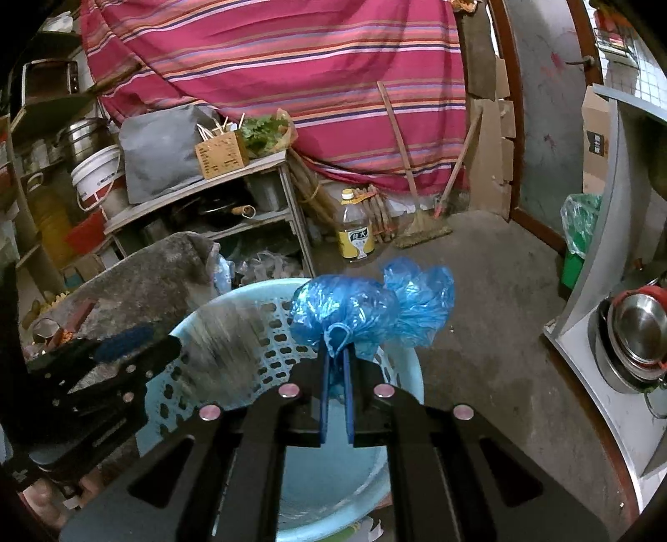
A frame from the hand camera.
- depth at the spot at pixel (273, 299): 0.279 m
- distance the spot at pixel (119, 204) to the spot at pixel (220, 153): 0.638 m
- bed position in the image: Not in frame
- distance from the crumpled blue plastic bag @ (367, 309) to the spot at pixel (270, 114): 0.999 m
